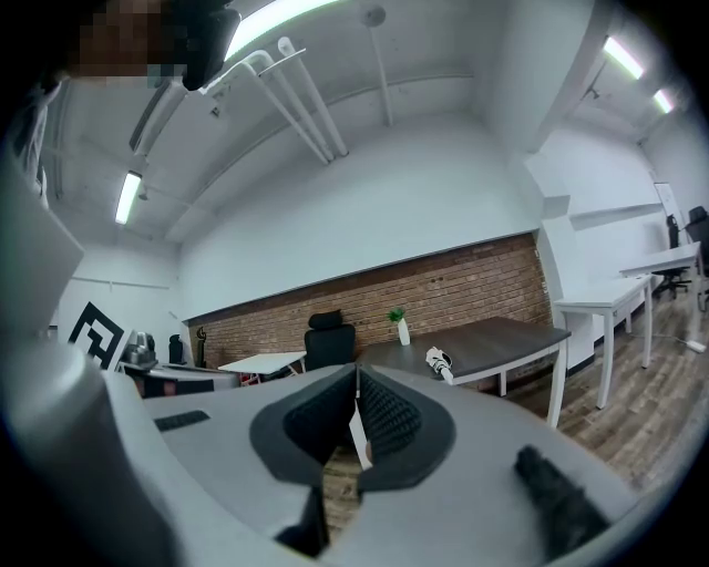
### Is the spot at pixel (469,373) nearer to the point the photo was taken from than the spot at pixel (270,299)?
Yes.

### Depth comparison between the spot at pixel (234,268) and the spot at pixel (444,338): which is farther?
spot at pixel (234,268)

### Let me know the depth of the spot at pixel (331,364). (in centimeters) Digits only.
136

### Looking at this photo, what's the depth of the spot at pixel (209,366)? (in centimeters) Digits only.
227

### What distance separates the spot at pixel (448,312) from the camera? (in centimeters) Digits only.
137

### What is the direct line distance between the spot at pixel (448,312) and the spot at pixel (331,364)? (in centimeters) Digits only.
112

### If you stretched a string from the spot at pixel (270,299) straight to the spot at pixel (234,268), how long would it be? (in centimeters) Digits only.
76

